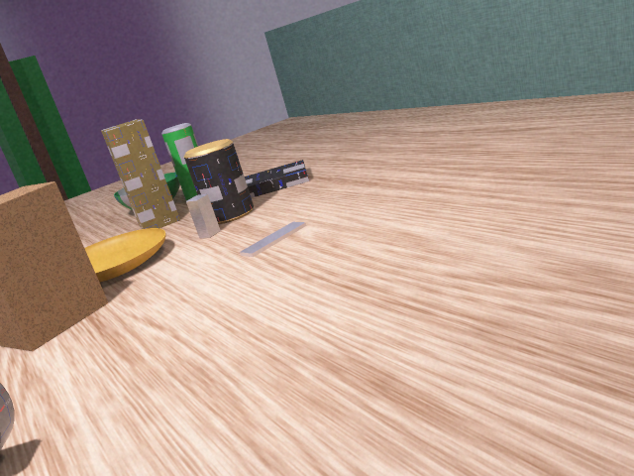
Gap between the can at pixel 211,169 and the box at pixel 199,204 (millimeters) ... 24
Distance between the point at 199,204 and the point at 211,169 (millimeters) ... 62
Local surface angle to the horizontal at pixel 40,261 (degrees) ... 90
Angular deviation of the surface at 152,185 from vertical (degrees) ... 0
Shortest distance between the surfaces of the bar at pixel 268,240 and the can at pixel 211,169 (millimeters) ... 127
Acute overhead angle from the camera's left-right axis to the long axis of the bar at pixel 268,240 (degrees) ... 46
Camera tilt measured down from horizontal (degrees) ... 19
